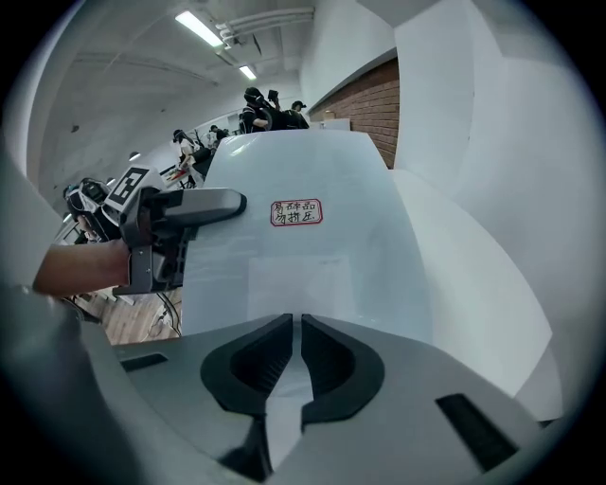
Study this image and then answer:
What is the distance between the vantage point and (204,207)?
0.365ft

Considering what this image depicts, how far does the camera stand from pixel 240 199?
0.409ft

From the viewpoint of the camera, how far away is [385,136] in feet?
2.927

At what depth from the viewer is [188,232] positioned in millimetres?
126

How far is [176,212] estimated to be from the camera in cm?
10.3

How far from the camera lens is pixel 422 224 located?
0.980 ft

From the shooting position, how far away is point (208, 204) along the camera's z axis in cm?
11.2

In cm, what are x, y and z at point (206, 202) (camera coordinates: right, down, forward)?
(-8.5, -3.8, 11.2)

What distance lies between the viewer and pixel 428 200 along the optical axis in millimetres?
367

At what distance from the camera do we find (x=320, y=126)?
1618 millimetres
